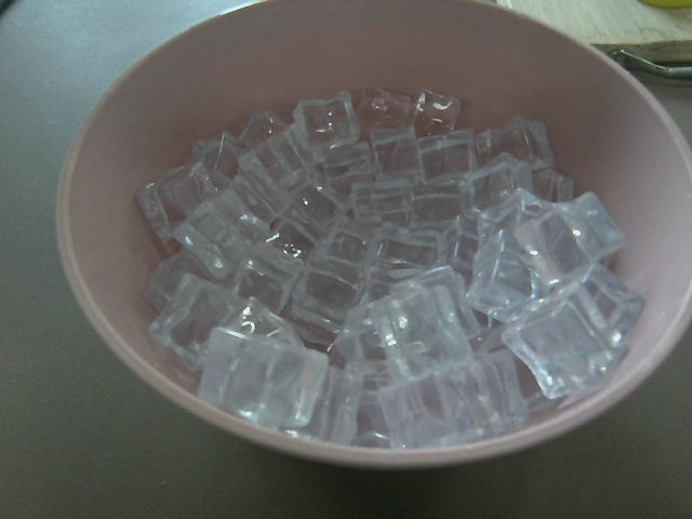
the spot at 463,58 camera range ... 8.9 inches
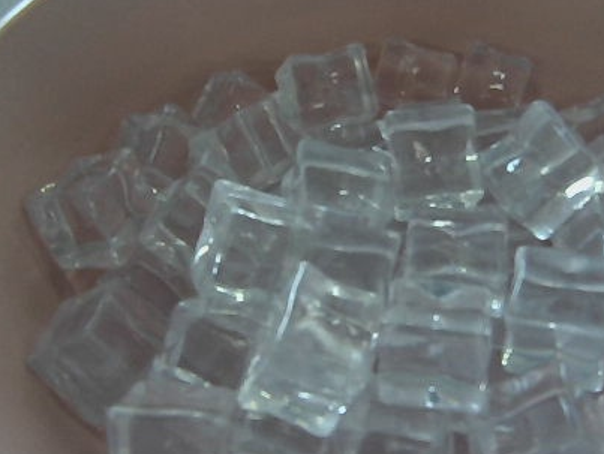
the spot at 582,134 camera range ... 7.4 inches
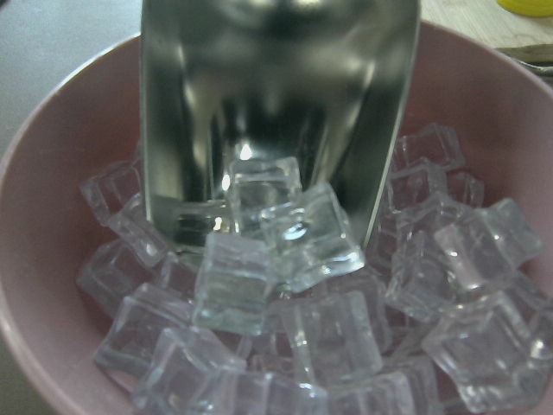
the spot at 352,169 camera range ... 6.2 inches
